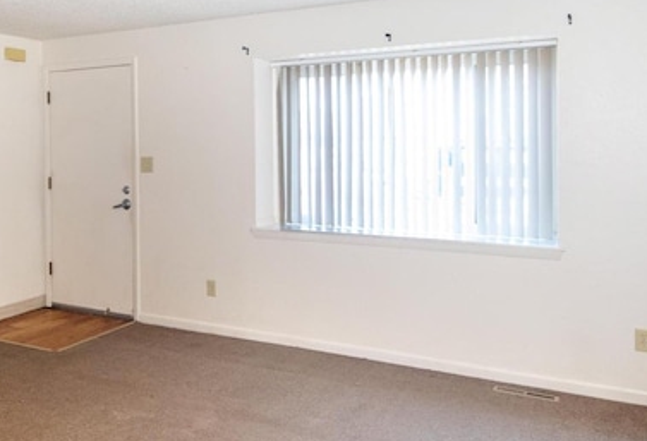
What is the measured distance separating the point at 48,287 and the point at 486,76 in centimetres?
398

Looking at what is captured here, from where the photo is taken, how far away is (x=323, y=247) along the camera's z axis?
439 cm

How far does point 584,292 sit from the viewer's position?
3.61m

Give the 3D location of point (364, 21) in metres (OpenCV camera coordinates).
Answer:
(0.25, -1.23, 4.12)

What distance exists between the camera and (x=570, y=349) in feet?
12.0

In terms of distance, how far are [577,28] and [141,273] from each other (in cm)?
348

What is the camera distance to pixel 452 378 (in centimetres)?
389

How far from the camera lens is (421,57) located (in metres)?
4.11

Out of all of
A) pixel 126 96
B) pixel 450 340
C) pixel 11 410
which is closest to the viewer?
pixel 11 410

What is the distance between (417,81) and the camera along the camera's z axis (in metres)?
4.13

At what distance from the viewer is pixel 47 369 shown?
3.94m

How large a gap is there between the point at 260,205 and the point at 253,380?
1.33 meters

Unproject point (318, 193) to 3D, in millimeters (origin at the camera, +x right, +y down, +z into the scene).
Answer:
(-42, -189, 4577)

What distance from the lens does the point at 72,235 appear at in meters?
5.39

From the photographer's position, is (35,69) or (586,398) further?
(35,69)

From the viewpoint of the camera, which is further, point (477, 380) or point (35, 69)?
point (35, 69)

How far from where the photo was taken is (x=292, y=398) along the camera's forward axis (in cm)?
352

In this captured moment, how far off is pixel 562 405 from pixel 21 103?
460cm

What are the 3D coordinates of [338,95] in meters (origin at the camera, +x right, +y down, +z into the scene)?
(0.10, -0.84, 4.42)

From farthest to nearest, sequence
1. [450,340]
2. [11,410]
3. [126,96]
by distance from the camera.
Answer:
[126,96], [450,340], [11,410]

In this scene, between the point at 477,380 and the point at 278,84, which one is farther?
the point at 278,84

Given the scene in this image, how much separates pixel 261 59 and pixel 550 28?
1.88m

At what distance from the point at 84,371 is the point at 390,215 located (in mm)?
2174
